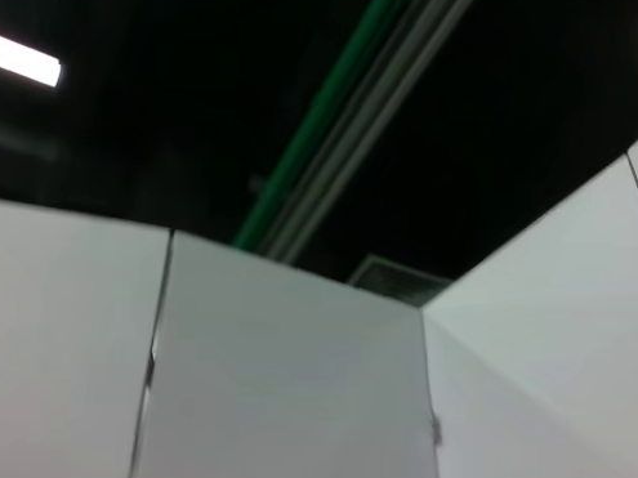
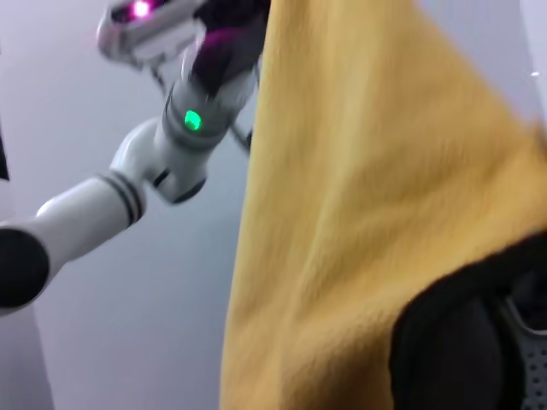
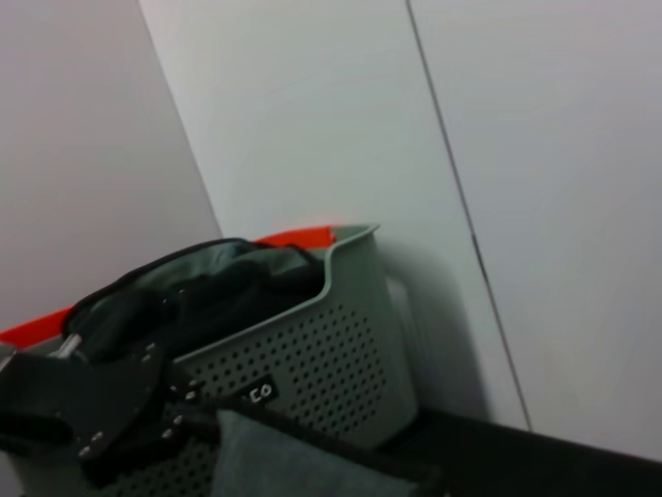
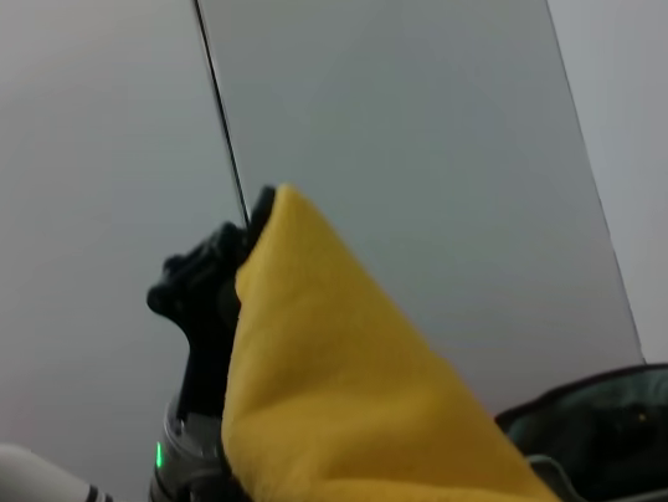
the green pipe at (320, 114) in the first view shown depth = 264.2 centimeters
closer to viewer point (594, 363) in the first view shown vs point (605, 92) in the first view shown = point (594, 363) in the first view shown
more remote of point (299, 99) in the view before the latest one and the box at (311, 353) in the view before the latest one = point (299, 99) in the view before the latest one
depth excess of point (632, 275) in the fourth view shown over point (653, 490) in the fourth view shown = 36.8 centimeters
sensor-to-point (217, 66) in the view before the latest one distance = 74.2 centimeters
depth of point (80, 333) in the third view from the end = 70.9 centimeters
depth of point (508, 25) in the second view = 76.9 centimeters
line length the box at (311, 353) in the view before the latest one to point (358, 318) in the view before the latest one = 5.5 centimeters
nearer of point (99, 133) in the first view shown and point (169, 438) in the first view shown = point (169, 438) in the first view shown
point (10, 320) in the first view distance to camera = 92.7 centimeters
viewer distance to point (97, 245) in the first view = 103.8 centimeters
